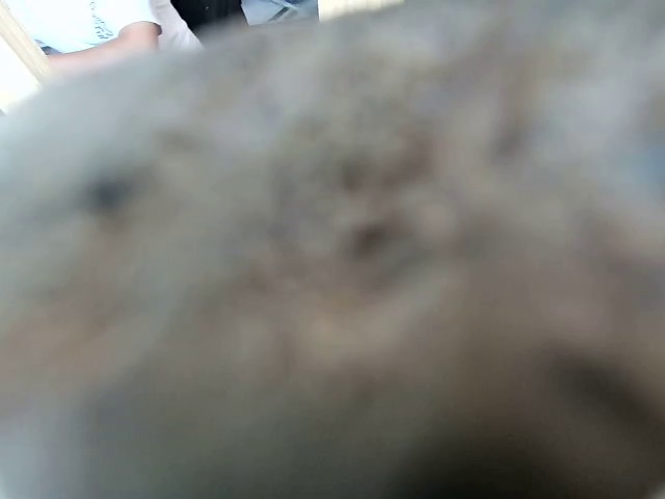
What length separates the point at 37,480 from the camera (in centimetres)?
6.1

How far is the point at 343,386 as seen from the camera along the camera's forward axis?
0.065 m

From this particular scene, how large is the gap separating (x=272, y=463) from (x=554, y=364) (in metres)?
0.061

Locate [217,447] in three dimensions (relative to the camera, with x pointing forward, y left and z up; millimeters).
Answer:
(65, 26, -36)

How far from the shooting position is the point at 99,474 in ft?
0.200

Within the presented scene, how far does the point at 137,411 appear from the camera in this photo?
66 millimetres

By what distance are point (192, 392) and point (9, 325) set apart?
5.6 cm

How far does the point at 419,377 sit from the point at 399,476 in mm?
19

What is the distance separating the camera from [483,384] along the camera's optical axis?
0.063 meters

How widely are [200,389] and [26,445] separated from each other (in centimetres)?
3.7

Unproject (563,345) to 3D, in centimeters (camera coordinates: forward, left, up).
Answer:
(6.7, -4.6, -1.6)

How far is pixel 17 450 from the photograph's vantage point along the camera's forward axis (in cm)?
6.4

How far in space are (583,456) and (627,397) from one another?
0.052 feet

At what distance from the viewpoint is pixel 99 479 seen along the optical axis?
0.199 feet

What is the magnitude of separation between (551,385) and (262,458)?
60 millimetres

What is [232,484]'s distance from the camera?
97 millimetres

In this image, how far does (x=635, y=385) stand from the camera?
6.3 cm

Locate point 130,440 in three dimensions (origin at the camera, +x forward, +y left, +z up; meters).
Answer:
(0.063, 0.043, -0.034)
